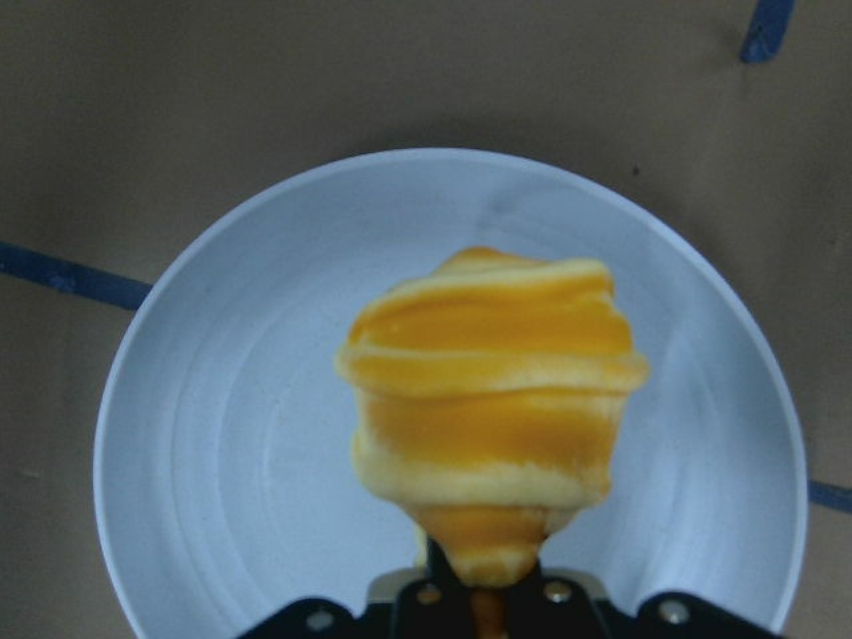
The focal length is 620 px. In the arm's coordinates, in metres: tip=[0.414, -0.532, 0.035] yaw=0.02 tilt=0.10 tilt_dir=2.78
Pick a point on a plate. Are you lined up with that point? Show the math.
Plate: at (234, 511)
Where the gripper would land: (477, 490)
Gap right in the picture ≈ -0.079 m
Gap up in the picture ≈ -0.006 m
Picture right, in the arm's axes = (cos(yaw), sin(yaw)) = (cos(0.02), sin(0.02)) = (1.000, 0.020)
Picture up, in the arm's axes = (-sin(yaw), cos(yaw)) = (-0.020, 1.000)
Move = gap right × picture right + gap up × picture up = -0.079 × (1.000, 0.020) + (-0.006) × (-0.020, 1.000) = (-0.079, -0.008) m
New position = tip + move = (0.414, -0.532) + (-0.079, -0.008) = (0.335, -0.540) m
Distance to move = √((-0.079)² + (-0.008)²) = 0.079 m
Lined up (within 0.02 m)? 0.079 ≥ 0.02, so no
